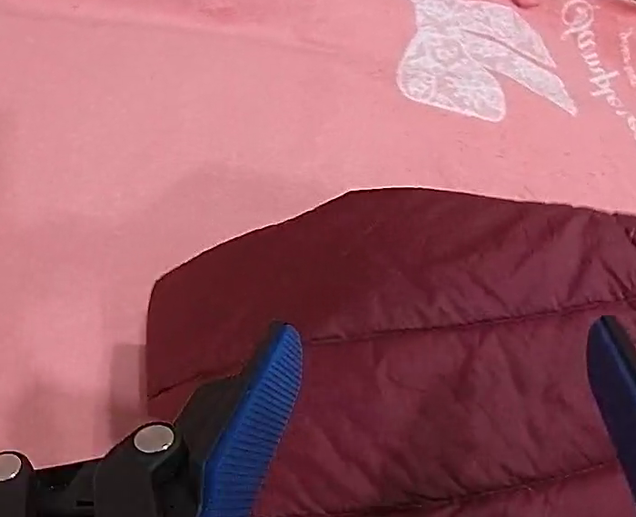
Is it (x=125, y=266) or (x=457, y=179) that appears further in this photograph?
(x=457, y=179)

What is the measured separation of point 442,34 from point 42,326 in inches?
18.05

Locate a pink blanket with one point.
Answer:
(79, 134)

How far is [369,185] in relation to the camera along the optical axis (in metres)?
0.39

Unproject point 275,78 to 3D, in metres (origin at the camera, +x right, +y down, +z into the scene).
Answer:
(-0.037, -0.143, 0.436)

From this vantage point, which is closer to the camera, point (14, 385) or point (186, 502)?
point (186, 502)

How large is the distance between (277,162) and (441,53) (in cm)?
23.7

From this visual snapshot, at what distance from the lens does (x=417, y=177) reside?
0.41m

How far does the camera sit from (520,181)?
1.440 ft

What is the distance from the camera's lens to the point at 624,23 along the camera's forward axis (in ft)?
2.07

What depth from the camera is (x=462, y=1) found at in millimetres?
568

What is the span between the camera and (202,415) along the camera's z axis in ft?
0.30

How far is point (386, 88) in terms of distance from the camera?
1.507 ft

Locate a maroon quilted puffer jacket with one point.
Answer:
(461, 407)

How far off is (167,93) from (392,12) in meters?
0.26

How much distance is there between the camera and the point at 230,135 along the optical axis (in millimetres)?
388

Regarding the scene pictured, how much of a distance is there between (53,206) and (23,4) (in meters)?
0.23

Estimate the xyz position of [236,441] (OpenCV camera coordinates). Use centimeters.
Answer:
(-1.4, 3.0, 8.8)

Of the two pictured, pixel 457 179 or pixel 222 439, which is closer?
pixel 222 439
